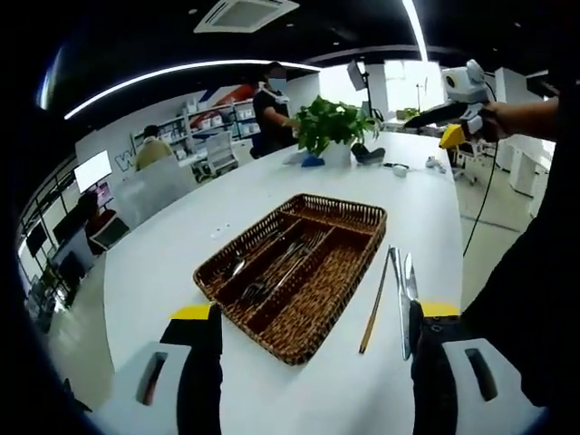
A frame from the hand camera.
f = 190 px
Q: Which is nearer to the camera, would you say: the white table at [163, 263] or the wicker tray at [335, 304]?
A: wicker tray
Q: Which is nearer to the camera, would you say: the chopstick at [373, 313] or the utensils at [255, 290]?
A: chopstick
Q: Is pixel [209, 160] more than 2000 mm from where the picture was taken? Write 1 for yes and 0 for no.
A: 1
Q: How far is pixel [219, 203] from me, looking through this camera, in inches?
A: 27.5
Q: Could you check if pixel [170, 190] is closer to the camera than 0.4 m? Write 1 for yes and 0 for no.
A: 0
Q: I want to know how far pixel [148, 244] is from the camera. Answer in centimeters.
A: 52.2
